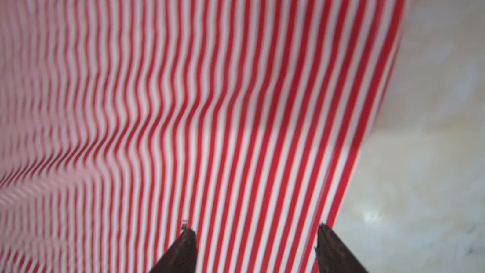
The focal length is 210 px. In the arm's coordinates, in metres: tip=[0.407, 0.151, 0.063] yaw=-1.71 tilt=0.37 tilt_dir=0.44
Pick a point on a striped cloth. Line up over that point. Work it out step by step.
Striped cloth: at (179, 77)
Going straight down, the gripper lands at: (270, 181)
Error right in the picture ~ -0.067 m
Error up in the picture ~ 0.070 m
Picture right, in the arm's axes = (cos(yaw), sin(yaw)) = (cos(-1.71), sin(-1.71)) = (-0.139, -0.990)
Picture up, in the arm's axes = (-sin(yaw), cos(yaw)) = (0.990, -0.139)
Move = error right * picture right + error up * picture up = -0.067 * (-0.139, -0.990) + 0.070 * (0.990, -0.139) = (0.079, 0.057) m
Target = tip + move = (0.407, 0.151) + (0.079, 0.057) = (0.486, 0.208) m
Length of the move = sqrt(0.079**2 + 0.057**2) = 0.097 m
Lined up before the move (within 0.02 m)? 0.097 >= 0.02, so no
